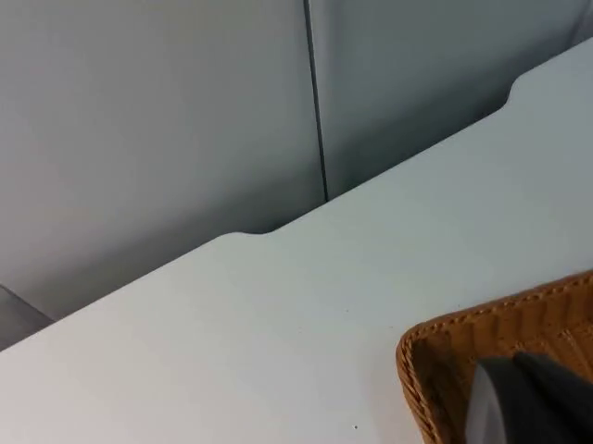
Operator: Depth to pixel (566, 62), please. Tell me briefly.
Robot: Approximately 28.8 inches.
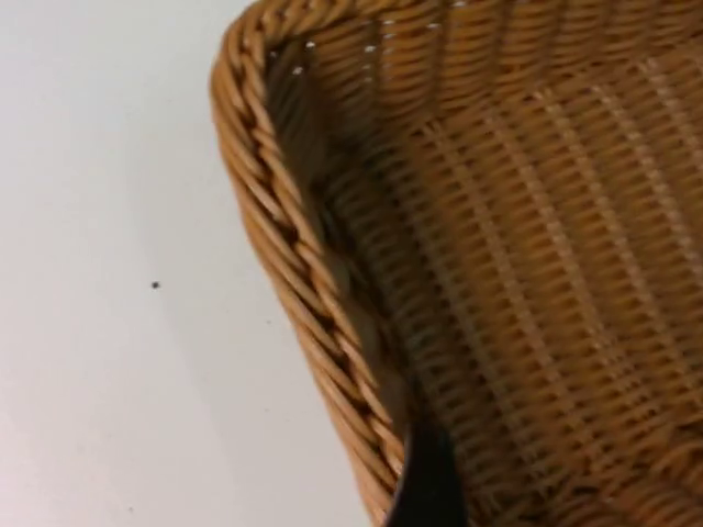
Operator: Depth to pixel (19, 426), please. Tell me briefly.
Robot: Approximately 8.4 inches.
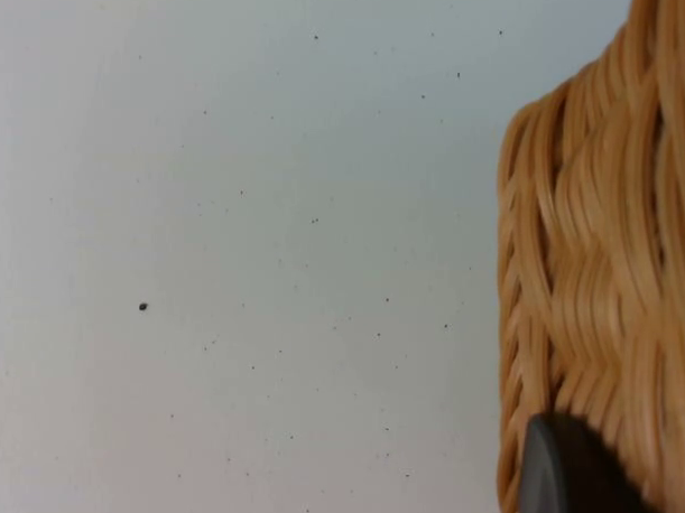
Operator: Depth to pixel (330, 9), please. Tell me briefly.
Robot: Approximately 9.7 inches.
